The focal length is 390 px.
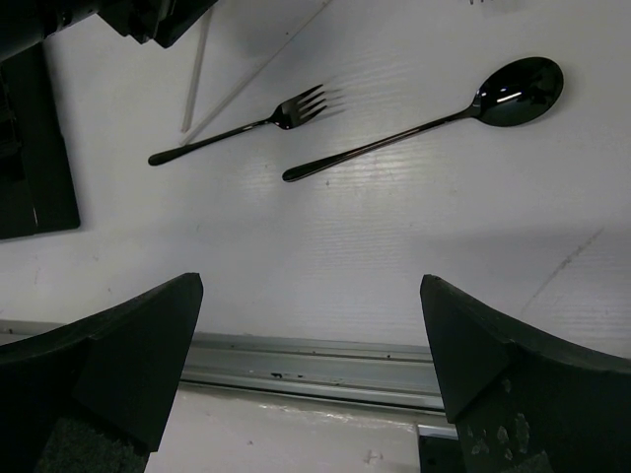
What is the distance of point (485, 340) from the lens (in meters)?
0.090

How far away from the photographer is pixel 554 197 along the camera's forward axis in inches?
9.98

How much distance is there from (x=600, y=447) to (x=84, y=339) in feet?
0.317

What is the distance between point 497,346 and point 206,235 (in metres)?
0.332

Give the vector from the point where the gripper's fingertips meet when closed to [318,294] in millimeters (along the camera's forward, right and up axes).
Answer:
(187, 1, -33)

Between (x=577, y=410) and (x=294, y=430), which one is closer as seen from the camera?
(x=577, y=410)

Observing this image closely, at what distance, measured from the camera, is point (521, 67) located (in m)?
0.235

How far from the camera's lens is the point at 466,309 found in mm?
104

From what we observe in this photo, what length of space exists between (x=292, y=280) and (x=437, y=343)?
0.743ft

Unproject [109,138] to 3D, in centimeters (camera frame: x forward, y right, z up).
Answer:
(41.3, -23.0, 10.3)

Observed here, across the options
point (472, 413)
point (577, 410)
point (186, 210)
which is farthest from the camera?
point (186, 210)

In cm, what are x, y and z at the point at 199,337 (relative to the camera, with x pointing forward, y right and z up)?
(40.2, -13.0, -10.8)

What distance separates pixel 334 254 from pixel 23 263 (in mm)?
454

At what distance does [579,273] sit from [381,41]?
21.3 centimetres

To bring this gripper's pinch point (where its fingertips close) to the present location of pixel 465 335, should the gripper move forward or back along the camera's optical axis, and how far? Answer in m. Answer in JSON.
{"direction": "back", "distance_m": 0.046}

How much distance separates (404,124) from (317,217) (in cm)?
10.1

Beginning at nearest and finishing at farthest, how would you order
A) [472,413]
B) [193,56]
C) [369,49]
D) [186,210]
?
[472,413], [369,49], [193,56], [186,210]

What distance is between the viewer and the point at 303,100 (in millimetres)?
315

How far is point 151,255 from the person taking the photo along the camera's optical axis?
41.2 cm

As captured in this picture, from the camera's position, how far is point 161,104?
1.238 ft

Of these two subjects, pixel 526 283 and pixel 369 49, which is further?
pixel 369 49

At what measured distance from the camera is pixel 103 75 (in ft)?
1.326

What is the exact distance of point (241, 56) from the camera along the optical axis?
33.3 cm

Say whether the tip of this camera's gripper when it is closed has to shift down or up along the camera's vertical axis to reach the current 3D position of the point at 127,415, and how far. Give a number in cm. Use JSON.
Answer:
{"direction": "down", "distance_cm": 2.7}

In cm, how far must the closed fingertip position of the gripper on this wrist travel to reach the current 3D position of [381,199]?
16.7

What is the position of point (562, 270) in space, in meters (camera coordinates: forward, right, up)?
(0.258, 0.160, -0.025)

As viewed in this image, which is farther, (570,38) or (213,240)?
(213,240)
